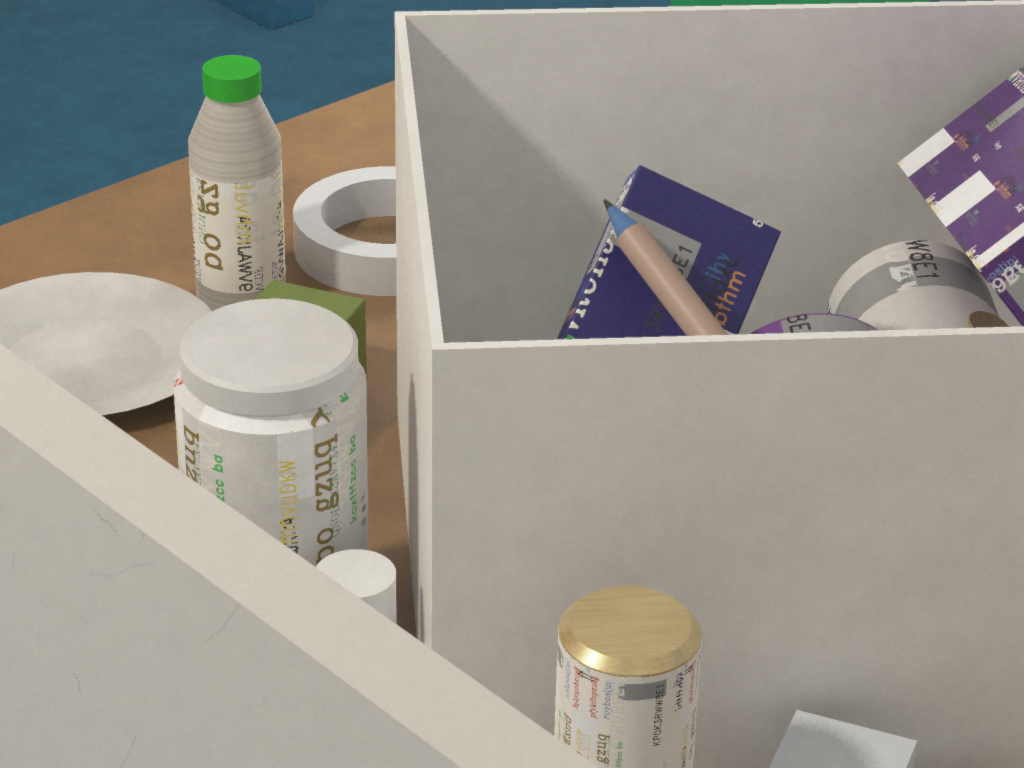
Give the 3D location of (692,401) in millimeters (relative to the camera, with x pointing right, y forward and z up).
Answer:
(68, 986, -7)

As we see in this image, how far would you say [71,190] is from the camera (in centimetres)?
322.7

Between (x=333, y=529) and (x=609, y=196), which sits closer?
(x=333, y=529)

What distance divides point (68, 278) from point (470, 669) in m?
0.463

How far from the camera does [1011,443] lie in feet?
3.309

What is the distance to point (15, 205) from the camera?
10.473ft

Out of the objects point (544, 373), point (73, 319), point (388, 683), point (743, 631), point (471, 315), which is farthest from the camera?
point (73, 319)

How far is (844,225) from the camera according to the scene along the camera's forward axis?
1293 mm

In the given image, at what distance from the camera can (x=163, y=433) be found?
131.4cm

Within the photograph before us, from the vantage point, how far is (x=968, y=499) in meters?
1.021

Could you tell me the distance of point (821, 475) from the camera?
1009 millimetres

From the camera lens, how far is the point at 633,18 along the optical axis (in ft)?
4.016

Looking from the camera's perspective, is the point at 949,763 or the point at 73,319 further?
the point at 73,319

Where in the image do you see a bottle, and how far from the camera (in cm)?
(235, 186), 136.8 cm

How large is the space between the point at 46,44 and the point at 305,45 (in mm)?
352

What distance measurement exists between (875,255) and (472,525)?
0.312 metres

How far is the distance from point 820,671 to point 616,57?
12.94 inches

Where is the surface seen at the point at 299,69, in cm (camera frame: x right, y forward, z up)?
(-28.5, 352.9, 42.1)
